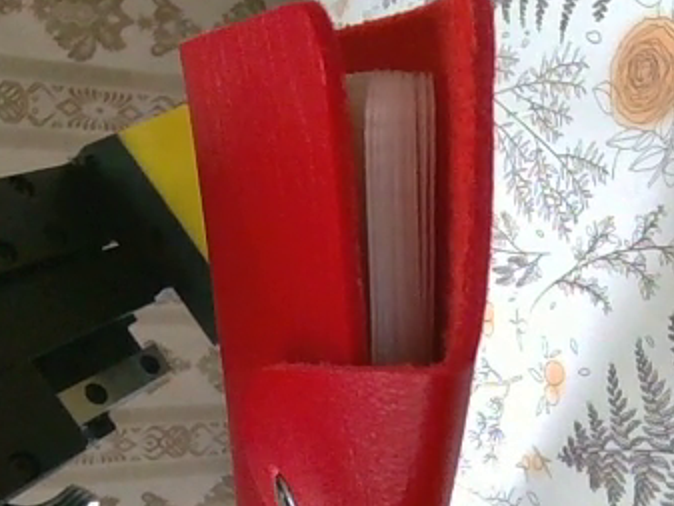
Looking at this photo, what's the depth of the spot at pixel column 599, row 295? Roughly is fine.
0.32 m.
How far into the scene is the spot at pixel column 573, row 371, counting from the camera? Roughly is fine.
0.33 m.
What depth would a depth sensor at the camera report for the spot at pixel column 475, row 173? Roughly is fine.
0.07 m.
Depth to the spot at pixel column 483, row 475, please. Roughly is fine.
0.39 m.
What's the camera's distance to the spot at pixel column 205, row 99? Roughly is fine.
0.11 m.
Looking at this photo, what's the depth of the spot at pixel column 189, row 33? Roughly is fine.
0.66 m.
